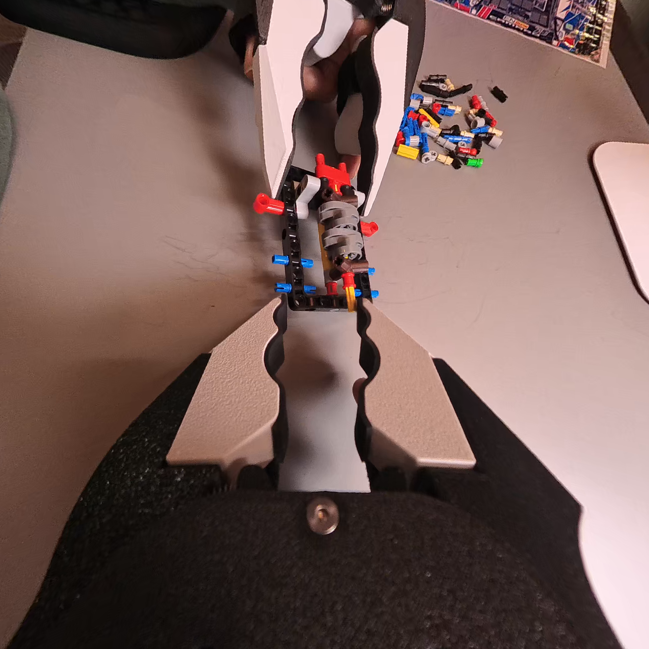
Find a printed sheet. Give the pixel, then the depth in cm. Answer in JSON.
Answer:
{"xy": [548, 24], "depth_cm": 29.6}

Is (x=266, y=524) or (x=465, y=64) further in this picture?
(x=465, y=64)

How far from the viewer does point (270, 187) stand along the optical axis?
6.00 inches

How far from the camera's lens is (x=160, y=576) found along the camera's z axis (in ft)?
0.139

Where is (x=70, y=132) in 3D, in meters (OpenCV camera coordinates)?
(-0.188, -0.142, 0.201)

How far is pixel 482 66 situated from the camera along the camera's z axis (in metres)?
0.266

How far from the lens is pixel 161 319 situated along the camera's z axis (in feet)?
0.552

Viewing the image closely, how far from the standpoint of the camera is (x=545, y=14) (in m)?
0.302

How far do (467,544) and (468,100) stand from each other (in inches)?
13.21

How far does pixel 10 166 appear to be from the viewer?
0.189 meters

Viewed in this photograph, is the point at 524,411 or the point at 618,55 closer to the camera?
the point at 524,411

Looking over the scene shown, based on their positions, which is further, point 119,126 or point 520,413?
point 119,126

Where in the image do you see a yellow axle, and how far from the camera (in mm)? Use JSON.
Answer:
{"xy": [350, 298], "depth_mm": 147}

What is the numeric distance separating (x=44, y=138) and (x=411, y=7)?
260 mm

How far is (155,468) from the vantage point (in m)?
0.060

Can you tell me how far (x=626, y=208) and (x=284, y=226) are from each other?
0.284 meters

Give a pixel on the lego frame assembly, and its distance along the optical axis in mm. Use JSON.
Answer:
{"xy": [325, 245], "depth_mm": 151}

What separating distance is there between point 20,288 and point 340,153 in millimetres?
229

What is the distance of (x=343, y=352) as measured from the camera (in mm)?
173

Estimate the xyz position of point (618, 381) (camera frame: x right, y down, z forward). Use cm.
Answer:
(19.9, 3.8, 18.4)
